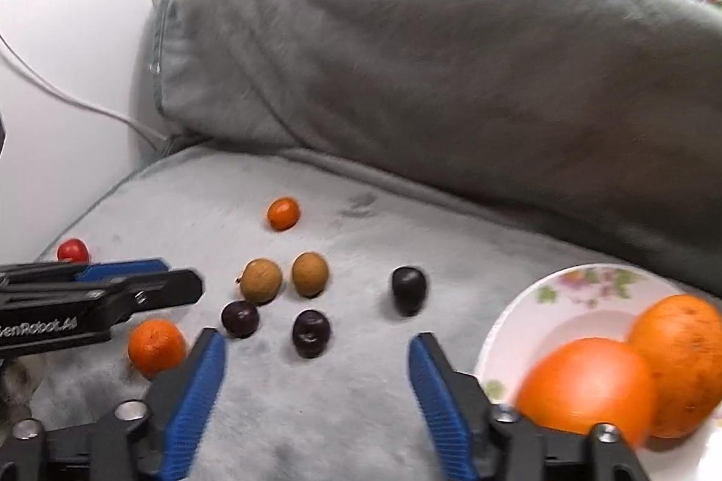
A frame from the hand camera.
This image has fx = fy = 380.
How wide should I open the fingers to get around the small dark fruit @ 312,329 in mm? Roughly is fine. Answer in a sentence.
My estimate is 21 millimeters.
